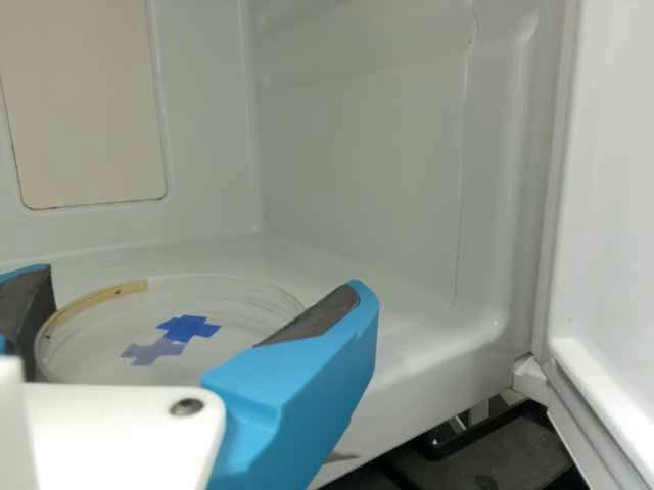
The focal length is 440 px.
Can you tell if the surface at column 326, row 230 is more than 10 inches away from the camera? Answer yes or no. yes
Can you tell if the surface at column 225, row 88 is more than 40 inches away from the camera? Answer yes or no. no
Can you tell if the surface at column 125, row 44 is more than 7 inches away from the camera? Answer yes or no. yes
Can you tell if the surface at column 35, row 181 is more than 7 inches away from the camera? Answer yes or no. yes
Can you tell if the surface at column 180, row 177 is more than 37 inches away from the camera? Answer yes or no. no
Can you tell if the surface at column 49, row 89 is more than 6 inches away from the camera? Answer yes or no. yes
